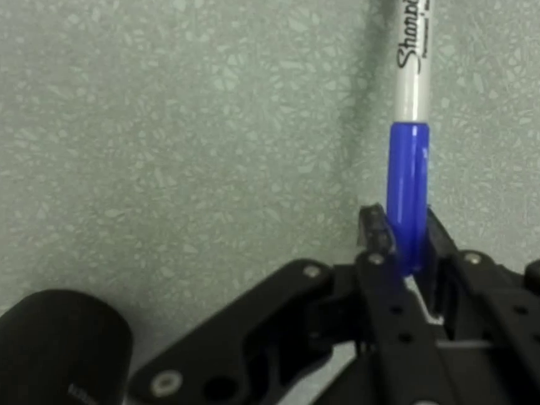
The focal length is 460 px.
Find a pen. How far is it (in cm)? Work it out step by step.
Location: (407, 177)
Endpoints: (394, 113), (427, 115)
Size in pixels = sqrt((427 - 394)**2 + (115 - 113)**2) = 33 px
Physical size ~ 1.1 cm
Distance = focal length * physical size / size in pixels = 460 * 1.1 / 33 = 15.3 cm
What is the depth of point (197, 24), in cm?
18.6
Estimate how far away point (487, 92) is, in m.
0.20
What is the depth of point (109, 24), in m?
0.19
